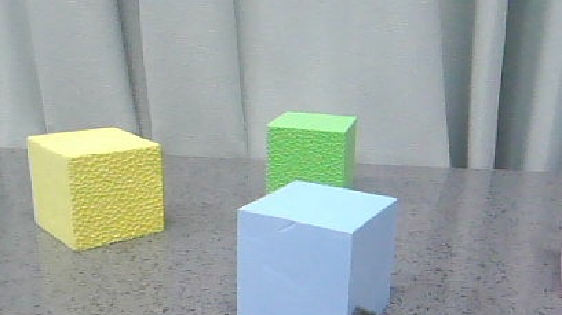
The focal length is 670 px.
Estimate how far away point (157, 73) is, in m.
0.609
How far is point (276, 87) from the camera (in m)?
0.634
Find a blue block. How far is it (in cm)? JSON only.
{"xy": [316, 242], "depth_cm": 30.5}
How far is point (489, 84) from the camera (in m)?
0.632
